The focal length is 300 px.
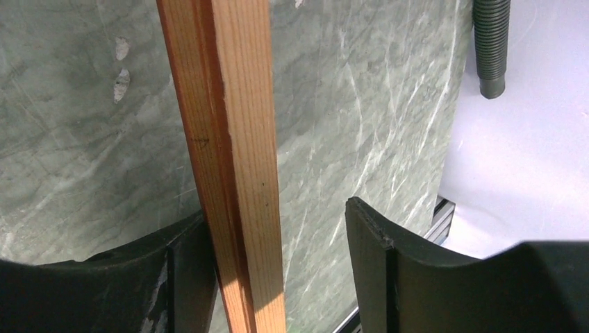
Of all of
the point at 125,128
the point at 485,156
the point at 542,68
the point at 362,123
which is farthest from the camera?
the point at 485,156

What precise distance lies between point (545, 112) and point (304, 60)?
0.285 metres

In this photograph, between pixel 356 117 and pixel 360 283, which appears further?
pixel 356 117

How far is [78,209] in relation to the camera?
0.351 feet

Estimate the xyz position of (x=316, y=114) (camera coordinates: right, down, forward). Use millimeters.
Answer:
(9, -29, 172)

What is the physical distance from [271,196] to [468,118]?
1.141 feet

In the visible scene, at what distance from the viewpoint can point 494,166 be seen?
36.7 centimetres

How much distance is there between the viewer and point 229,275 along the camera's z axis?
10.2 centimetres

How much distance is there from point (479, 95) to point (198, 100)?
35.1 cm

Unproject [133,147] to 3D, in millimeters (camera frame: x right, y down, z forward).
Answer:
(-62, -7, 112)

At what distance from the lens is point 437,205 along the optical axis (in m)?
0.454

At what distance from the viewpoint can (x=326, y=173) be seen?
20.0 centimetres

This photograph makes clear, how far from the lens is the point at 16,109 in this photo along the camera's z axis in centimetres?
8.6

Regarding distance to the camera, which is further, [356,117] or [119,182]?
[356,117]

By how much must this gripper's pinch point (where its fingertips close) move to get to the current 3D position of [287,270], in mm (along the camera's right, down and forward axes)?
(-3, 57, 66)

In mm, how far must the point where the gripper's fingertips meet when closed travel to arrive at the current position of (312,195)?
53

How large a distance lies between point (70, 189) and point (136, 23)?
60 millimetres

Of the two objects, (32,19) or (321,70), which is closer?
(32,19)

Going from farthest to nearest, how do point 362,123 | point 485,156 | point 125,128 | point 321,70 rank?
point 485,156
point 362,123
point 321,70
point 125,128

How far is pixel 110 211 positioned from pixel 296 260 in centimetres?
13.4

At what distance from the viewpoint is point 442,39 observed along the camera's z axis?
0.236 meters

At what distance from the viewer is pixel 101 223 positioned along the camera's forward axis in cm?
11.4

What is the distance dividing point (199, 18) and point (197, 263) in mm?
77

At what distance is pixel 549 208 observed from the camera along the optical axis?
1.122ft

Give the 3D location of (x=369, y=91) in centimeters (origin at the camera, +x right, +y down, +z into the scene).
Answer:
(4.6, -4.8, 19.7)

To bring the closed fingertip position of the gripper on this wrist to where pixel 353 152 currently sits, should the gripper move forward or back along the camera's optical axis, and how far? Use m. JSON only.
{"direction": "forward", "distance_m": 0.064}

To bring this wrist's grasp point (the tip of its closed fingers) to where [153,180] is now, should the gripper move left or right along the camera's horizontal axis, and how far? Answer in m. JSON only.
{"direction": "left", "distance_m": 0.054}
